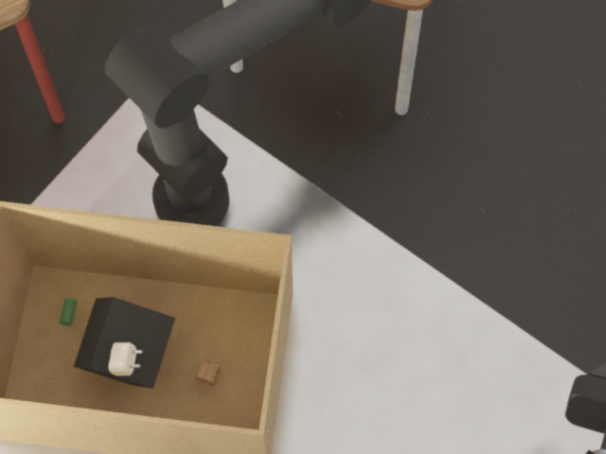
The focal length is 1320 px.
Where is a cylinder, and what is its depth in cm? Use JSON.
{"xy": [68, 311], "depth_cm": 184.8}
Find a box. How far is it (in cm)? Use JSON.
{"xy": [124, 328], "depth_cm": 172.8}
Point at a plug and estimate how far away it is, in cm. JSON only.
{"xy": [123, 358], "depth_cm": 169.0}
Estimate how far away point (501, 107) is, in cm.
291.5
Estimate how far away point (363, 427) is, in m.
1.805
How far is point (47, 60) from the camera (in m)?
2.965
